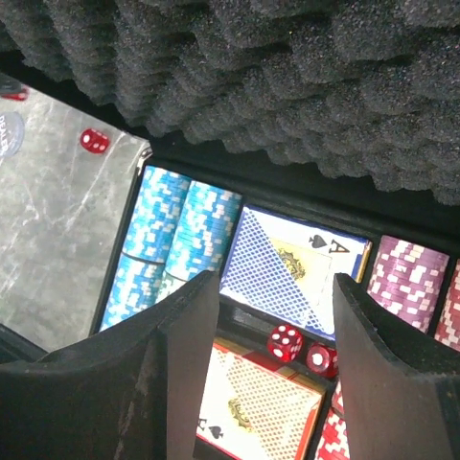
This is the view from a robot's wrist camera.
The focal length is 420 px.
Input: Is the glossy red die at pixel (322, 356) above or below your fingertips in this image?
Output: below
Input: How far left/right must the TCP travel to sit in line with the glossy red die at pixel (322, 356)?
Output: 2.7 centimeters right
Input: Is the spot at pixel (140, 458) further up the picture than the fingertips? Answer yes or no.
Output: no
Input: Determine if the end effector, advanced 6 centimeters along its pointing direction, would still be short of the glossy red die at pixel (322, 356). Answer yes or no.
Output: no
